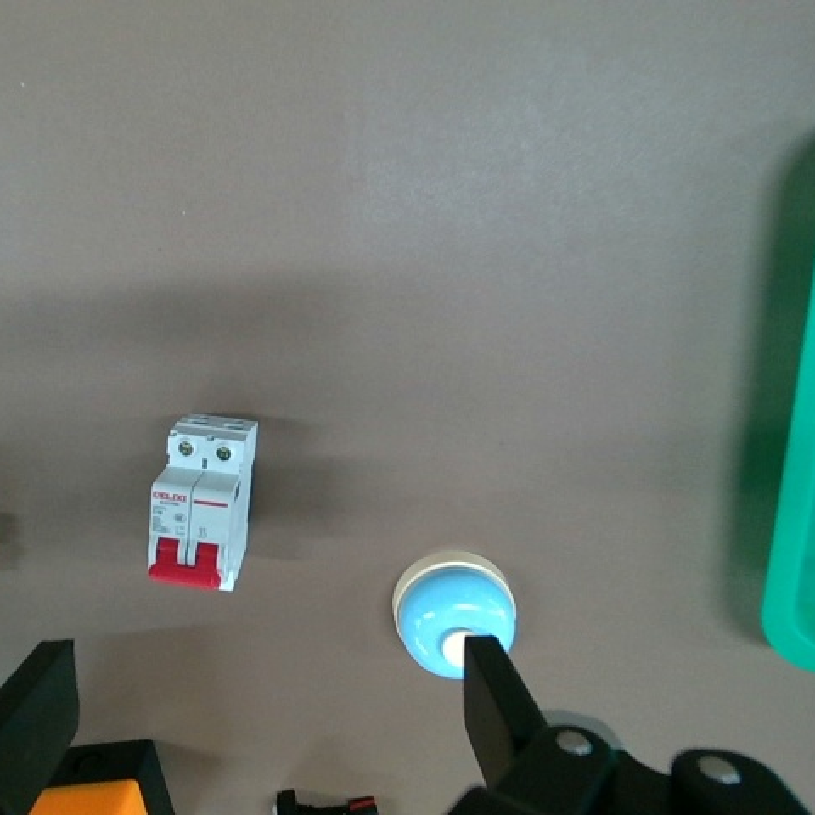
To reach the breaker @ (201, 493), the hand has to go left.
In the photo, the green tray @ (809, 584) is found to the right of the gripper.
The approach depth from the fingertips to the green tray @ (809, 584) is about 17 centimetres.
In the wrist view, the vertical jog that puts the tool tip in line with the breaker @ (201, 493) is 1 centimetre up.
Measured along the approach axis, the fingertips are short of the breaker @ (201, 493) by 12 centimetres.
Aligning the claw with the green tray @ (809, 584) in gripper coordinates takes 27 centimetres to the right and 5 centimetres down.
